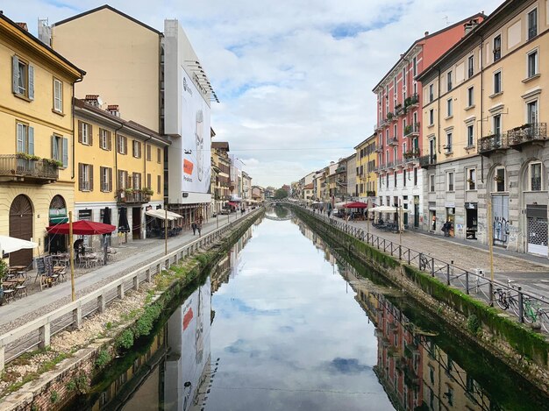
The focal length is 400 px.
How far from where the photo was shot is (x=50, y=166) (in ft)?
58.1

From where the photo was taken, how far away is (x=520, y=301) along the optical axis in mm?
9883

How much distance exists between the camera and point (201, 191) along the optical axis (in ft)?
161

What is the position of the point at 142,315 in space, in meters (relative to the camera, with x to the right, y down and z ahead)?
(-4.22, 3.50, 12.93)

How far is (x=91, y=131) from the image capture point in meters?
24.5

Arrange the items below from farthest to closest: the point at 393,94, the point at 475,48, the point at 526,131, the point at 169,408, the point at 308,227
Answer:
the point at 308,227
the point at 393,94
the point at 475,48
the point at 526,131
the point at 169,408

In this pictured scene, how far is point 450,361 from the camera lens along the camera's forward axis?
1162cm

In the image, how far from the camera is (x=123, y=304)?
42.5ft

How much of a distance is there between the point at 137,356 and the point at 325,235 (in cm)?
4051

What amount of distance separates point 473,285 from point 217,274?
16.1m

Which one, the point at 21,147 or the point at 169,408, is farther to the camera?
the point at 21,147

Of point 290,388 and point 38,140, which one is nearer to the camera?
point 290,388

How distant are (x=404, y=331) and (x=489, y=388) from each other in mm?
4529

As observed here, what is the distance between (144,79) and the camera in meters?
36.5

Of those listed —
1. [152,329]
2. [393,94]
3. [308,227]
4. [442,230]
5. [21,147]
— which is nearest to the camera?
[152,329]

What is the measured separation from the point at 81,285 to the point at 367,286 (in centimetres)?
1388

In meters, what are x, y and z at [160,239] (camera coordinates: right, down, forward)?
(-9.20, 2.75, 32.53)

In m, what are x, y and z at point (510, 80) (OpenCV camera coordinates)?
(13.29, -7.05, 22.77)

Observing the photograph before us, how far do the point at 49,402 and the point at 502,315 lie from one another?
10.6 metres

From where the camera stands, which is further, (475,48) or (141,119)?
(141,119)

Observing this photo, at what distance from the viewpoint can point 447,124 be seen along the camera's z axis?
3156 centimetres

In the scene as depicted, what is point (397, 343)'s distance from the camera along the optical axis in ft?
44.1

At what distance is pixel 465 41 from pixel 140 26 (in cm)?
2680
